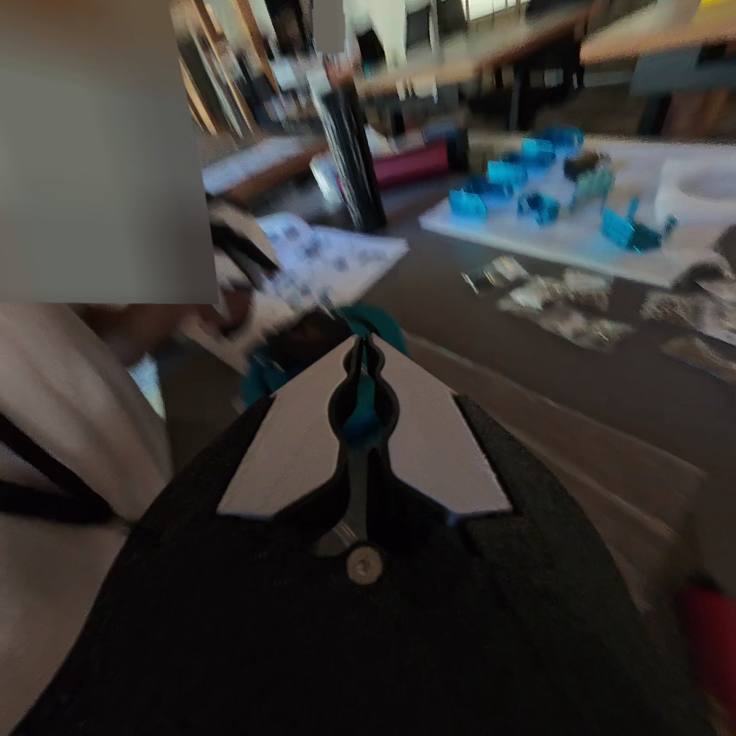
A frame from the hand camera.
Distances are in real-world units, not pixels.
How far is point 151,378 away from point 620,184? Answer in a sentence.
The Euclidean distance from point 151,378 to point 620,184 measures 65.1 cm.
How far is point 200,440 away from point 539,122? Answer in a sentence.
The Euclidean distance from point 200,440 to point 539,122 measures 380.1 cm.
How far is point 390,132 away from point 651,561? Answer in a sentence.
The Euclidean distance from point 390,132 to point 651,561 measures 418.5 cm.
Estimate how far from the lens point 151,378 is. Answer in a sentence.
The depth at point 151,378 is 40.8 cm.
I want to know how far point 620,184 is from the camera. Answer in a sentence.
The camera's distance to point 620,184 comes out to 38.7 cm.
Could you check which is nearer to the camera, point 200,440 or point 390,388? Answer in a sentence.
Depth-wise, of point 200,440 and point 390,388, the nearer is point 390,388.
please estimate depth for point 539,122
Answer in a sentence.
The range from the camera to point 539,122 is 279.8 cm.
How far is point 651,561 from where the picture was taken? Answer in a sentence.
In this image, the depth of point 651,561 is roughly 15.8 cm.
